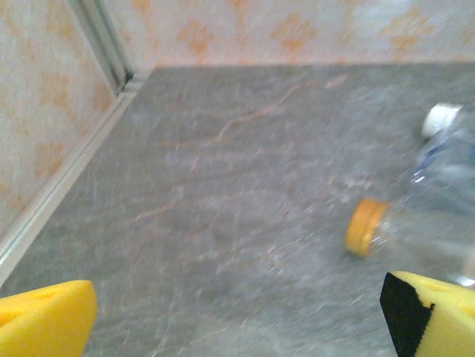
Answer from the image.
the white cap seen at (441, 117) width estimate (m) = 0.022
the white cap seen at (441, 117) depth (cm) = 26.2
